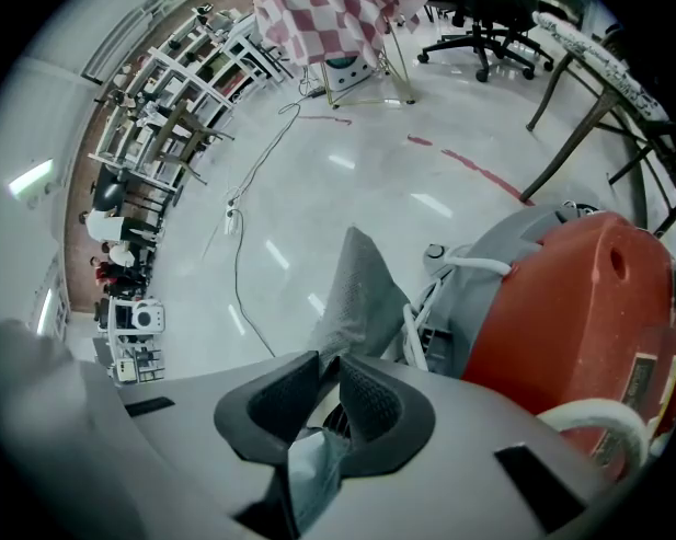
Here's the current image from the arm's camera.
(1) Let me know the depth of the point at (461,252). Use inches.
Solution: 15.0in
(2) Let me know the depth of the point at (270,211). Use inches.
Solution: 29.0in
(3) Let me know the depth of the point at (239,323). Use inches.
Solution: 28.3in
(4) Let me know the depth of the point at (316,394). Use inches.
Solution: 3.7in
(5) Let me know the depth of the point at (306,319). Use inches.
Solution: 22.1in
